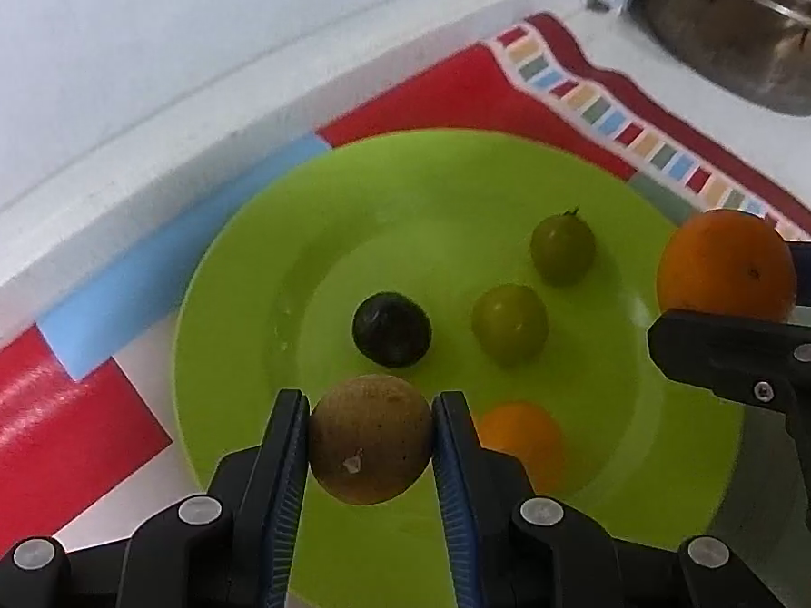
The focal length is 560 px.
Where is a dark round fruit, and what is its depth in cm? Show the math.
Location: (388, 328)
Opposite edges: (358, 308), (425, 353)
Span in the image = sqrt((425 - 358)**2 + (353 - 308)**2) = 81 px
Real span ~ 2.9 cm
Distance = focal length * real span / span in the image = 560 * 2.9 / 81 = 20.0 cm
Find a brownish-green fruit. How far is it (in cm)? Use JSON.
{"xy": [373, 421], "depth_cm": 10.2}
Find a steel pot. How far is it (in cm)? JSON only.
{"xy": [751, 20], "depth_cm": 27.9}
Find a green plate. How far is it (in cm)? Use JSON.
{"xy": [433, 217], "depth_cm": 24.5}
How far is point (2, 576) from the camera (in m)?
0.055
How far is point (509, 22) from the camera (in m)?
0.325
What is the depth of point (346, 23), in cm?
25.9
